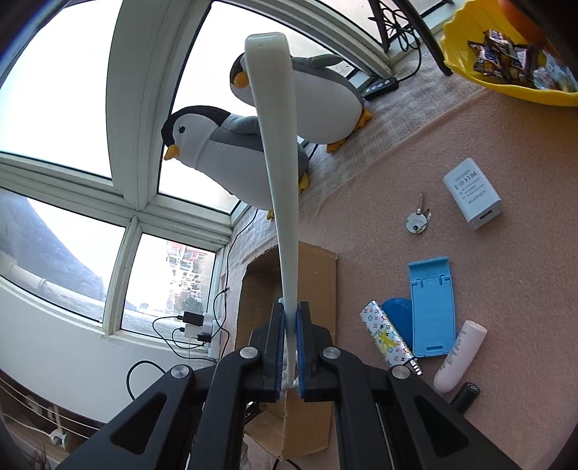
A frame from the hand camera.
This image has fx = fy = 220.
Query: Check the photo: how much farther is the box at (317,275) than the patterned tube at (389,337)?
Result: 86 millimeters
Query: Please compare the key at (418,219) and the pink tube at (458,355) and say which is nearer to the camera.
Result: the pink tube
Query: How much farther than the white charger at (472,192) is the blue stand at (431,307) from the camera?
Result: 25 millimeters
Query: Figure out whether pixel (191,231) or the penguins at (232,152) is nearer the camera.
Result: the penguins at (232,152)
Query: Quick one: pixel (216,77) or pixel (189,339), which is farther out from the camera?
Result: pixel (189,339)
